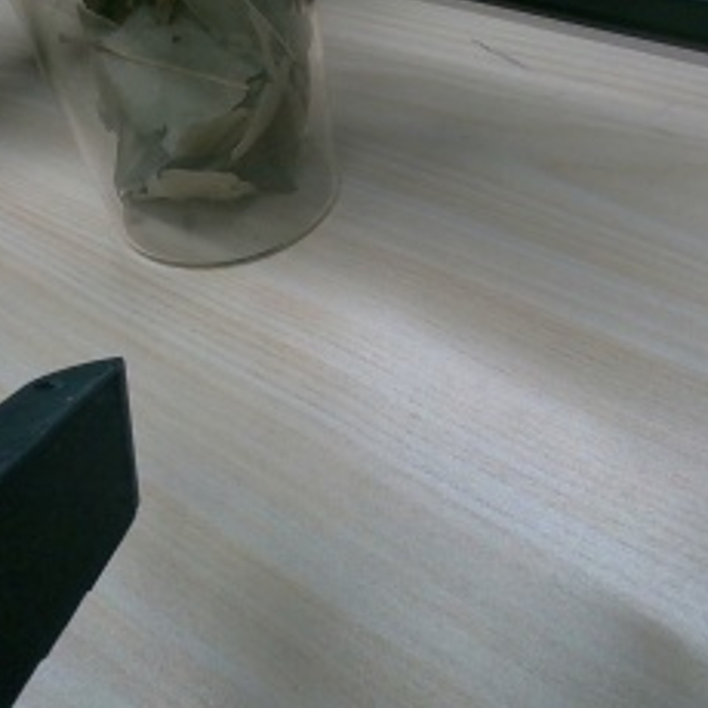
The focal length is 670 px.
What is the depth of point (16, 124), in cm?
22.8
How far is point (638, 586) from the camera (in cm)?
11.6
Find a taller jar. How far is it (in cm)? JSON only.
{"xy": [180, 50], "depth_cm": 13.7}
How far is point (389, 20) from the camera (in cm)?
26.1
